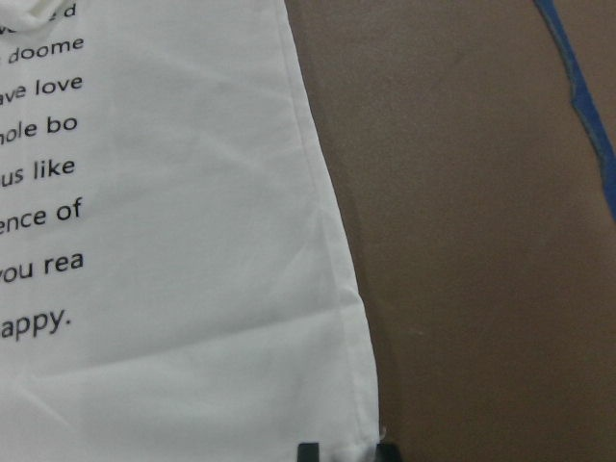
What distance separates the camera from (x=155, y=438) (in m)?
0.161

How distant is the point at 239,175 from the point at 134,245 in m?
0.053

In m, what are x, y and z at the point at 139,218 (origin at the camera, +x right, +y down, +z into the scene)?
(-0.073, -0.005, 0.190)

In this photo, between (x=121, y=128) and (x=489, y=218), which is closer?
(x=489, y=218)

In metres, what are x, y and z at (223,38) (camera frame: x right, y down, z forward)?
(-0.042, -0.094, 0.218)

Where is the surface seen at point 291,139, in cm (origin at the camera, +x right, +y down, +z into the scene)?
(-0.8, -4.0, 19.7)

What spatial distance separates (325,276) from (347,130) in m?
0.066

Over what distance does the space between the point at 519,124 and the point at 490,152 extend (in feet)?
0.061

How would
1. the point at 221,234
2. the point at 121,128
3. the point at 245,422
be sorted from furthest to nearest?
the point at 121,128, the point at 221,234, the point at 245,422

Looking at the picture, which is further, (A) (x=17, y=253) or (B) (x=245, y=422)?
(A) (x=17, y=253)

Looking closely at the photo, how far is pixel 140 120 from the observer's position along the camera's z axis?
0.677 ft

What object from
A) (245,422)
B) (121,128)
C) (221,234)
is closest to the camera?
(245,422)

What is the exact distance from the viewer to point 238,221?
7.32 inches

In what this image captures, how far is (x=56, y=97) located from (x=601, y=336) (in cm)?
25.4

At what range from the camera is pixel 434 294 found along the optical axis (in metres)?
0.170

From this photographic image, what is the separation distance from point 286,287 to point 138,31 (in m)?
0.153

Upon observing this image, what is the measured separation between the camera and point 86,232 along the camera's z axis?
0.190m

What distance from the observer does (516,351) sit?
16.1cm

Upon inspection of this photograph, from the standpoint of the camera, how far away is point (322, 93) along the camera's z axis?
203mm

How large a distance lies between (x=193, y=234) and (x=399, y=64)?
12.1 cm

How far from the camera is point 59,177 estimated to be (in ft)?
0.653

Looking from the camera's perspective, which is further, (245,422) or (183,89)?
(183,89)

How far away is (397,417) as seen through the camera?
0.157 meters
